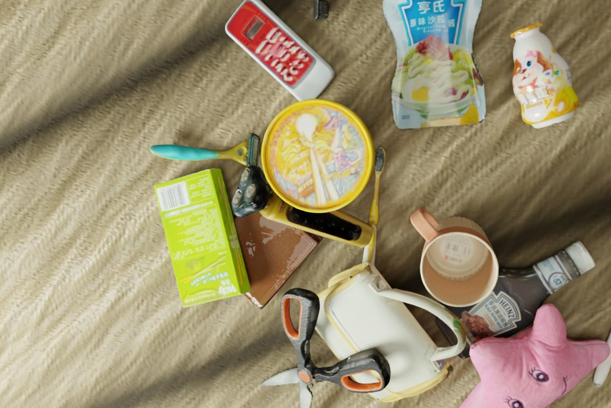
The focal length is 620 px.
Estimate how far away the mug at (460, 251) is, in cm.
70.8
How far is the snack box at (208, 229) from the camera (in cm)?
75.9
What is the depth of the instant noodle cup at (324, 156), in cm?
69.6
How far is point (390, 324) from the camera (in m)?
0.680
